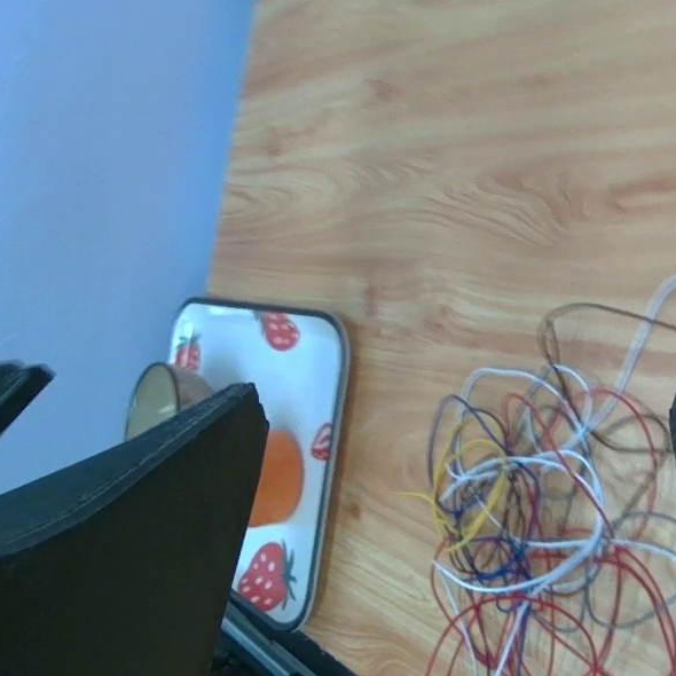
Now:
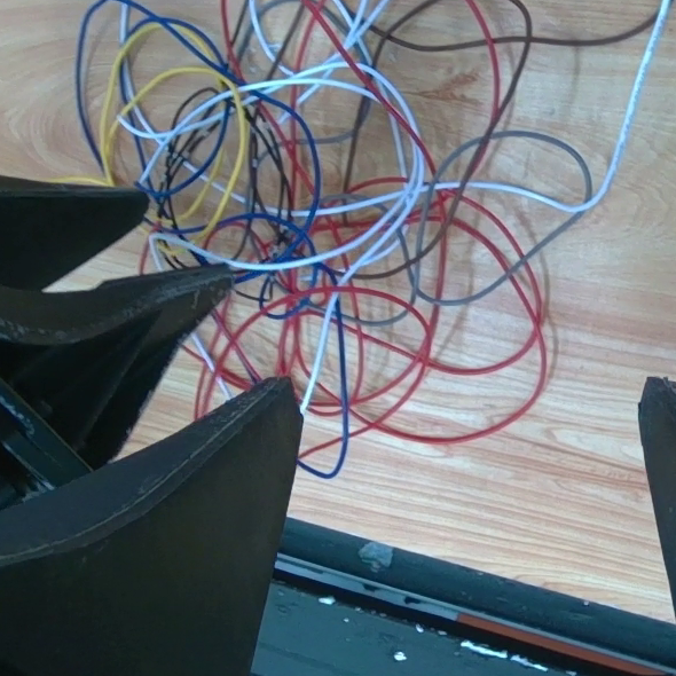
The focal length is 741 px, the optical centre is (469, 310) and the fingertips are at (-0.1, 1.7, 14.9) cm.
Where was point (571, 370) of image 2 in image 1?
out of view
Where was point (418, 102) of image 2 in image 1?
[611, 482]
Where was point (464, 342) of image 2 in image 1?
[626, 661]
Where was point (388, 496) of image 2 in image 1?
out of view
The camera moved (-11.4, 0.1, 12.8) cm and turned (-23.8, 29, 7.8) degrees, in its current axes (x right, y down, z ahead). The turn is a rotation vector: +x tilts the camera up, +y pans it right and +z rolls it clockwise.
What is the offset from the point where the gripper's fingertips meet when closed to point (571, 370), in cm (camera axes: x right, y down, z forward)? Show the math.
In image 1: out of view, so can't triangulate
Depth by eye ≈ 28.6 cm
Right of the camera = (x - centre x) · depth / focal length = (571 - 469) · 28.6 / 741 = 3.9 cm
Down from the camera = (y - centre y) · depth / focal length = (370 - 310) · 28.6 / 741 = 2.3 cm
From the fingertips = (right, down, depth) - fingertips = (3.9, 2.3, 28.6) - (-0.1, 1.7, 14.9) = (4.0, 0.6, 13.7) cm
Is that point where the fingertips would close? no
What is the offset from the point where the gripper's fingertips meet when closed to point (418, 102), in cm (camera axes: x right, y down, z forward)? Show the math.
In image 1: (611, 482)
Lens distortion: small
Corrected for the turn = (611, 482) rotated by (23.8, -29, -7.8) degrees = (223, 170)
Disparity in x = 223 - 418 = -195 px
Pixels from centre = 223 - 469 = -246 px
Depth = (focal length · move right - pixels from centre · move ahead) / disparity = (741 · (-11.4) - (-246) · 12.8) / (-195) = (-8447.4 - (-3148.8)) / (-195) = -5298.6 / (-195) = 27.2 cm
Right of the camera = (x - centre x) · depth / focal length = (418 - 469) · 27.2 / 741 = -1.9 cm
Down from the camera = (y - centre y) · depth / focal length = (102 - 310) · 27.2 / 741 = -7.6 cm
From the fingertips = (right, down, depth) - fingertips = (-1.9, -7.6, 27.2) - (-0.1, 1.7, 14.9) = (-1.8, -9.3, 12.3) cm
Is that point where the fingertips would close? no
